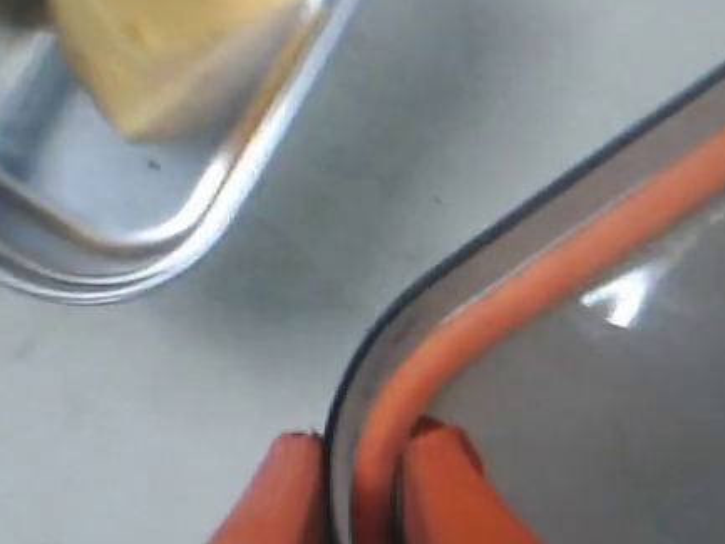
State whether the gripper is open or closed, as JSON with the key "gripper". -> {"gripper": "closed"}
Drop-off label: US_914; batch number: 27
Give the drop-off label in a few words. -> Label US_914
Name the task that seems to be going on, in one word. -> Covering
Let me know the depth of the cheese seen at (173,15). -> 205 mm
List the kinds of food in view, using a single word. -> Cheese
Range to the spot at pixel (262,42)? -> 228 mm
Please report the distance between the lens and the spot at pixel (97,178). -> 244 mm
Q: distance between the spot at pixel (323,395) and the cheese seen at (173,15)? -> 119 mm
